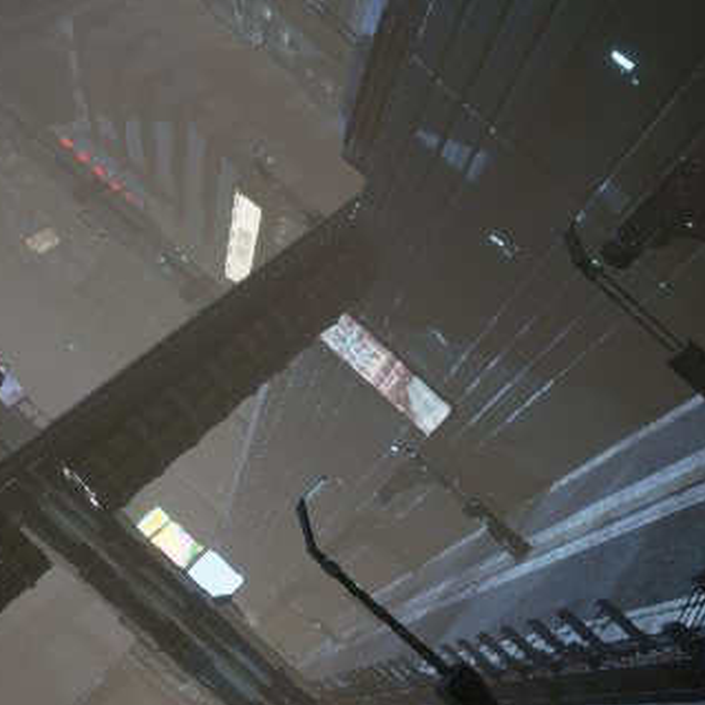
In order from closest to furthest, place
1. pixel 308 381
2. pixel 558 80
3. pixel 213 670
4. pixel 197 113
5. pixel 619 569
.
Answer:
pixel 619 569, pixel 558 80, pixel 213 670, pixel 308 381, pixel 197 113

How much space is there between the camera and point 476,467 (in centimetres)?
2963

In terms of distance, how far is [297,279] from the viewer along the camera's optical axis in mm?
23410

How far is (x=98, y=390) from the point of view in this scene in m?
19.4

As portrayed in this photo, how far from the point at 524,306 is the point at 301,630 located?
63.7 metres

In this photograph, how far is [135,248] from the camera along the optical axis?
46.6 meters

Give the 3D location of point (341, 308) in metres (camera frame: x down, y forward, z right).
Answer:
(-1.43, 24.93, -0.22)

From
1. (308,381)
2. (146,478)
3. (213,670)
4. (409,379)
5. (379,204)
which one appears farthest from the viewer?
(308,381)

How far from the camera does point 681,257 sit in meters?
16.9

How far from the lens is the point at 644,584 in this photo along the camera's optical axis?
12.4 meters

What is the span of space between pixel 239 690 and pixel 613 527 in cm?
1037

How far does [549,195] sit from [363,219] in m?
7.52

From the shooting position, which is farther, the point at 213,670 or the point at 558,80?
the point at 213,670

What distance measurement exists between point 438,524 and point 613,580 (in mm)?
22731

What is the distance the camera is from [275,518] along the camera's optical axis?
2129 inches

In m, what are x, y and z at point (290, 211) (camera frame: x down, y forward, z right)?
(-9.57, 51.30, -3.89)

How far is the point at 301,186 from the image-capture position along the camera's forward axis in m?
51.3

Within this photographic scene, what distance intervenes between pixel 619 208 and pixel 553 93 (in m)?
3.17

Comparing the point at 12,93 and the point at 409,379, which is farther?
the point at 12,93

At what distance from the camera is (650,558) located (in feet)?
43.0

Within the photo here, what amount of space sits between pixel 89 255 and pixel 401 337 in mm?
58253

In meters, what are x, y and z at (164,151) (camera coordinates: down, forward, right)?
(-14.20, 55.11, -13.05)

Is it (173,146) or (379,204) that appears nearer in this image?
(379,204)
